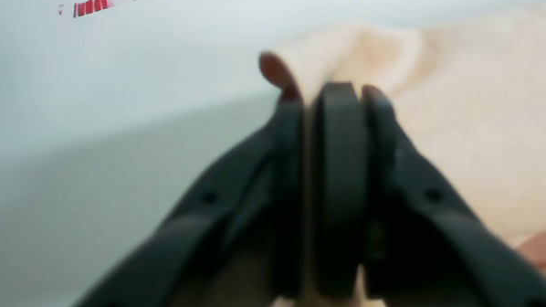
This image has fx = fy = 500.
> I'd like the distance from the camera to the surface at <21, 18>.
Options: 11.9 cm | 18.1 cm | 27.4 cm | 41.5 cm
27.4 cm
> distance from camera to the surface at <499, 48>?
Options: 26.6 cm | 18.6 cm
18.6 cm
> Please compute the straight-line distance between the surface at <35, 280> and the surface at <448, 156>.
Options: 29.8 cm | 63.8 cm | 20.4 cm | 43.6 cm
20.4 cm
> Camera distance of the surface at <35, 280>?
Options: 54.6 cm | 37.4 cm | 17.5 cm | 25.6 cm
25.6 cm
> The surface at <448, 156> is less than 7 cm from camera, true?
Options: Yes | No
No
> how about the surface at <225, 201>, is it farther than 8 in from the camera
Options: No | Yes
No
